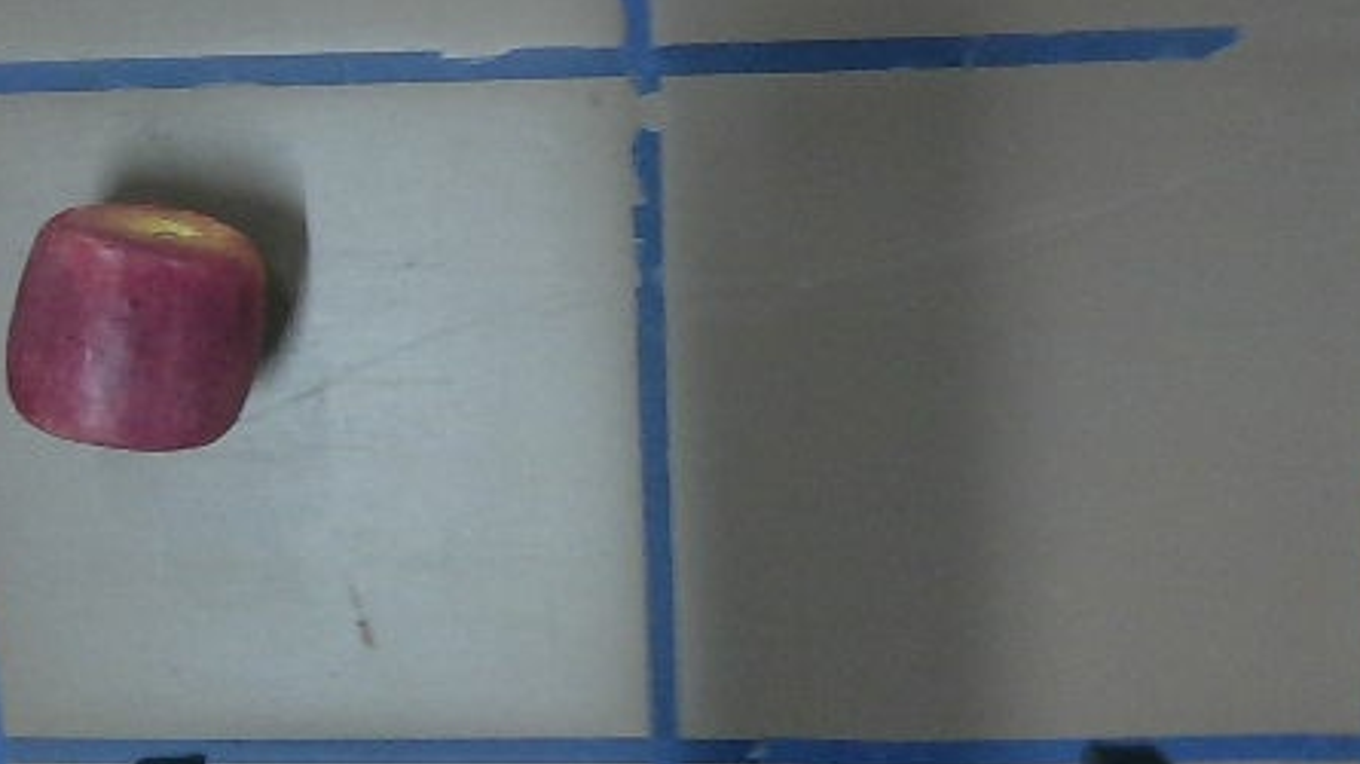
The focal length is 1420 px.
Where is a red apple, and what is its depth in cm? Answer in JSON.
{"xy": [142, 301], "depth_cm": 41.1}
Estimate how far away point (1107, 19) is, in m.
0.439
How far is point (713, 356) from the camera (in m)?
0.466
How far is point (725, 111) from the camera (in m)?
0.451
